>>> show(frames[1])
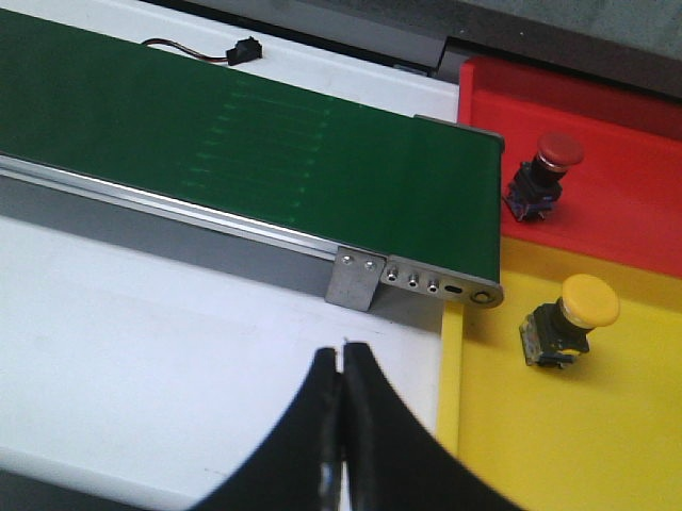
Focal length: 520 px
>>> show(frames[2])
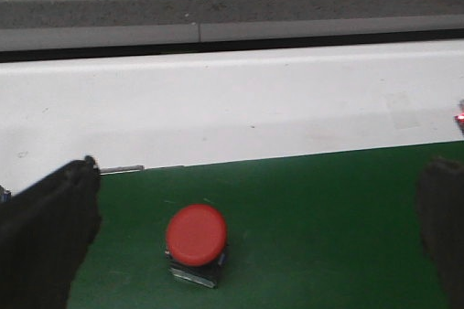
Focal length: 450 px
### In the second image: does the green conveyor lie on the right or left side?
right

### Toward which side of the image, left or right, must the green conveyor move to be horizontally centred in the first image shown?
right

